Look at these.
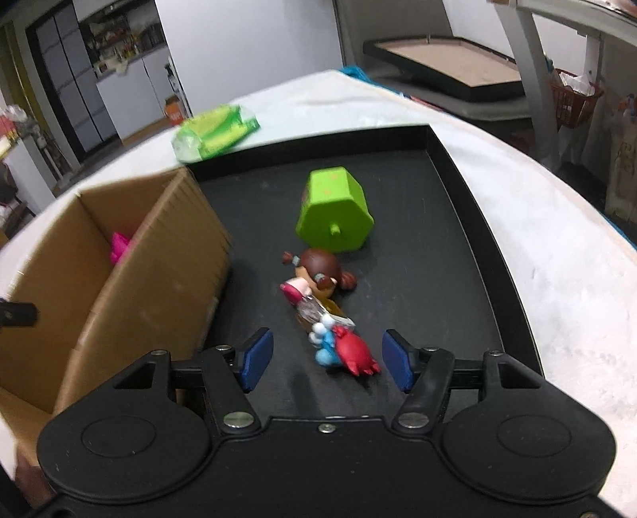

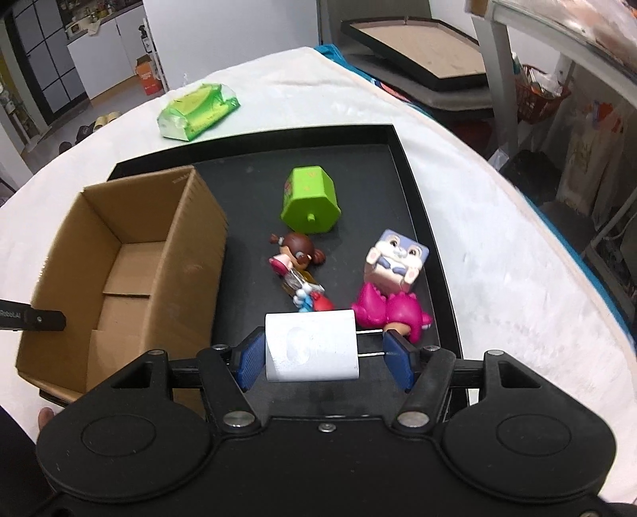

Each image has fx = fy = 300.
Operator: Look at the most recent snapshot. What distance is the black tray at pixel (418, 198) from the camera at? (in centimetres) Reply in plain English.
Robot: 28.8 centimetres.
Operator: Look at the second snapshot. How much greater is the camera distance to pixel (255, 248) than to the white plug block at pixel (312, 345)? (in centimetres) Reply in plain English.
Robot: Pixel (255, 248) sits 17.2 centimetres further back.
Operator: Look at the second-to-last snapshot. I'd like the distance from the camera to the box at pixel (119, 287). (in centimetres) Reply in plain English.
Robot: Its depth is about 11.8 centimetres.
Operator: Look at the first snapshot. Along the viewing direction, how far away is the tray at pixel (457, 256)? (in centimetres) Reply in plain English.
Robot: The tray at pixel (457, 256) sits about 21.7 centimetres away.
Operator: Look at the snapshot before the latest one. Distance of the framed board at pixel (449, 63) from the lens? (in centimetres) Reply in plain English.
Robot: Depth: 57.7 centimetres.
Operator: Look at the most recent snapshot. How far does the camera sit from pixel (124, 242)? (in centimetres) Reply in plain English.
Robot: Its depth is about 29.6 centimetres.
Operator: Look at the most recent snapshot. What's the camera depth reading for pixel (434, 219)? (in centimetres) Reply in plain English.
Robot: About 30.8 centimetres from the camera.
